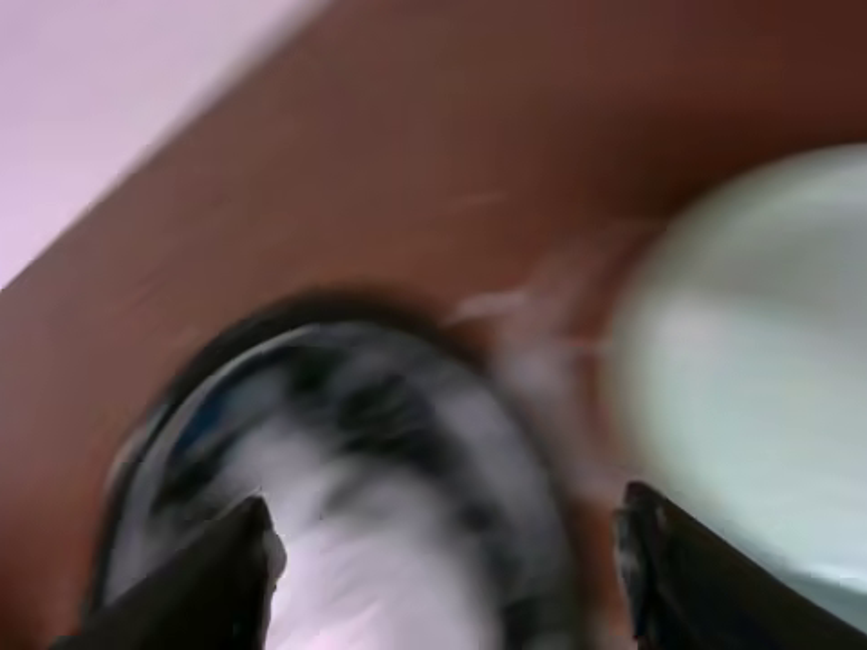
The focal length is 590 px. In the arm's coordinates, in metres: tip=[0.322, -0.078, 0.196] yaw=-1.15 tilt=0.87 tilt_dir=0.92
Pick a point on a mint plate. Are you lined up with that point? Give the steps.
Mint plate: pixel (835, 343)
Spot straight below the gripper: (651, 519)
Gap right in the image ≈ 0.083 m
Gap up in the image ≈ 0.072 m
Image right, in the arm's axes = (cos(yaw), sin(yaw)) = (cos(-1.15), sin(-1.15)) = (0.408, -0.913)
Image up, in the arm's axes = (-sin(yaw), cos(yaw)) = (0.913, 0.408)
Move = gap right * image right + gap up * image up = 0.083 * (0.408, -0.913) + 0.072 * (0.913, 0.408) = (0.100, -0.046) m
Goal = tip + move = (0.322, -0.078) + (0.100, -0.046) = (0.422, -0.124) m
Length of the move = sqrt(0.100^2 + (-0.046)^2) = 0.110 m
Lined up (within 0.02 m)? 0.110 >= 0.02, so no
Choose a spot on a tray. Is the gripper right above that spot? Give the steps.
Tray: pixel (219, 434)
Spot straight below the gripper: (651, 519)
Gap right in the image ≈ -0.281 m
Gap up in the image ≈ 0.052 m
Image right, in the arm's axes = (cos(yaw), sin(yaw)) = (cos(-1.15), sin(-1.15)) = (0.408, -0.913)
Image up, in the arm's axes = (-sin(yaw), cos(yaw)) = (0.913, 0.408)
Move = gap right * image right + gap up * image up = -0.281 * (0.408, -0.913) + 0.052 * (0.913, 0.408) = (-0.067, 0.278) m
Goal = tip + move = (0.322, -0.078) + (-0.067, 0.278) = (0.255, 0.200) m
Length of the move = sqrt((-0.067)^2 + 0.278^2) = 0.286 m
Lined up (within 0.02 m)? 0.286 >= 0.02, so no
